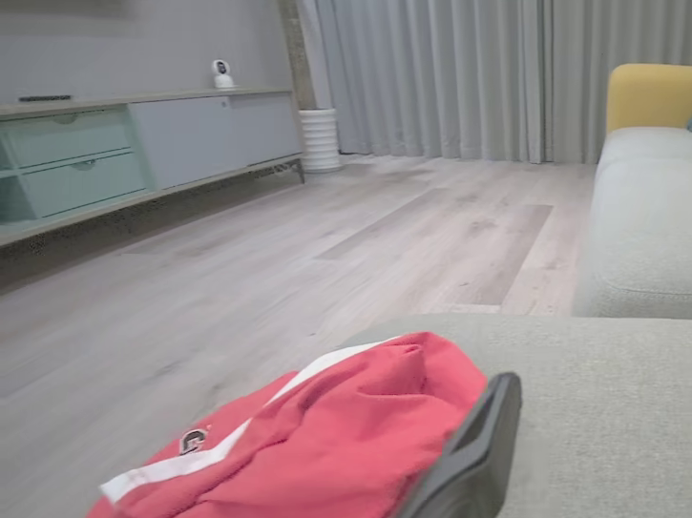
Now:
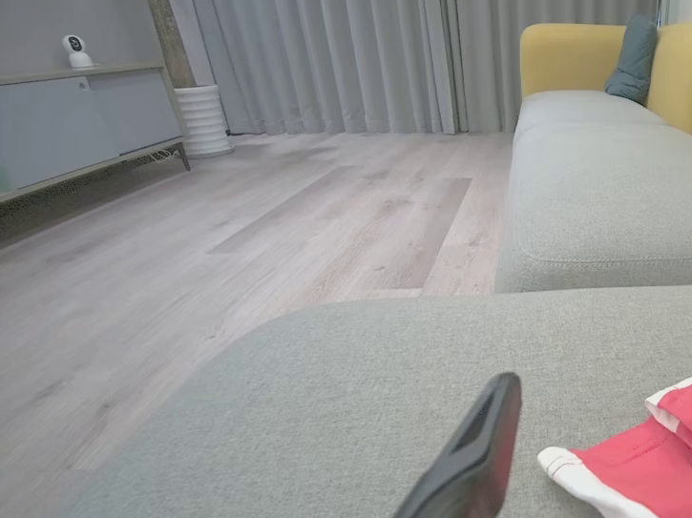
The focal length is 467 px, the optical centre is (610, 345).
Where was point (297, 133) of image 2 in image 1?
[399, 155]
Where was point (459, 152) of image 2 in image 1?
[543, 180]
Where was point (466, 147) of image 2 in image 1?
[550, 176]
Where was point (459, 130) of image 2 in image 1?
[545, 160]
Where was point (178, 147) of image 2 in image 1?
[297, 162]
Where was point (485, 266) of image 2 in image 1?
[559, 289]
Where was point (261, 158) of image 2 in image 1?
[366, 176]
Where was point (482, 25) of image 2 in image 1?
[575, 63]
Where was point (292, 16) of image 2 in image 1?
[406, 51]
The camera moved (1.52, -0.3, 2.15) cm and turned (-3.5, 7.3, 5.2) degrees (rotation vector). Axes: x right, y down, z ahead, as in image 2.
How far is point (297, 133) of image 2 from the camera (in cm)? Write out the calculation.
Same point in image 1: (399, 155)
Lens distortion: too large to triangulate
Depth ≈ 326.4 cm
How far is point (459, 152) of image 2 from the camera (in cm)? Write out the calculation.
Same point in image 1: (543, 180)
Lens distortion: small
Without the rotation = (543, 180) rotated by (3.5, -7.3, -5.2) degrees = (461, 152)
Parallax in x = 461 - 459 = 2 px, too small to triangulate
Depth ≈ 281.7 cm
